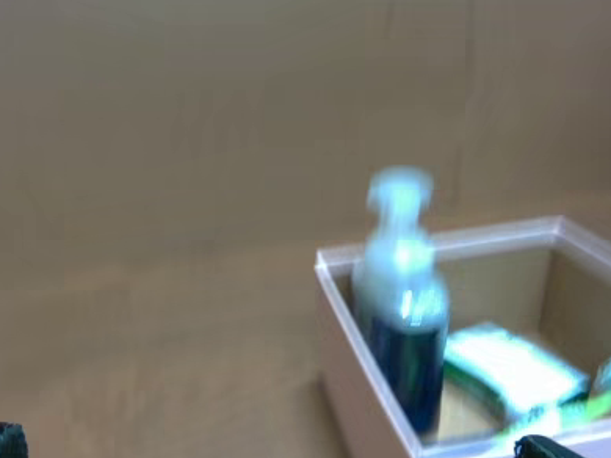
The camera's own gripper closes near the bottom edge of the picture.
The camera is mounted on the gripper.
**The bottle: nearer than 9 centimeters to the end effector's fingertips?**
no

